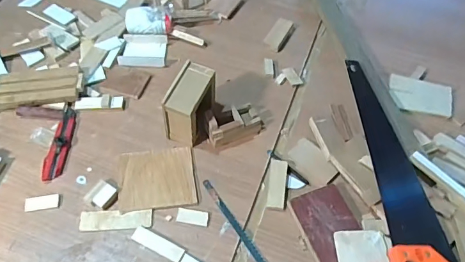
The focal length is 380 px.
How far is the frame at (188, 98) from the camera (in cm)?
71.7
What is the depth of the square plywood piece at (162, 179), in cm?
69.7
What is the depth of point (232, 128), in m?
0.71
